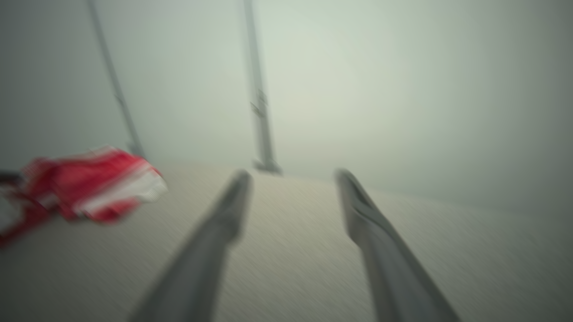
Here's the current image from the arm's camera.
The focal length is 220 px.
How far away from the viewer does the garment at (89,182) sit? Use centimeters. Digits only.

36.0

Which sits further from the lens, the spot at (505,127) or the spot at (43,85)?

spot at (43,85)

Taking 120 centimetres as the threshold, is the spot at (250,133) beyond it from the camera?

no

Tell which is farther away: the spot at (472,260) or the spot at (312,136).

spot at (312,136)

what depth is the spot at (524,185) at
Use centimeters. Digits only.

44.3

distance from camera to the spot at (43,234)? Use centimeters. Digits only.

33.1

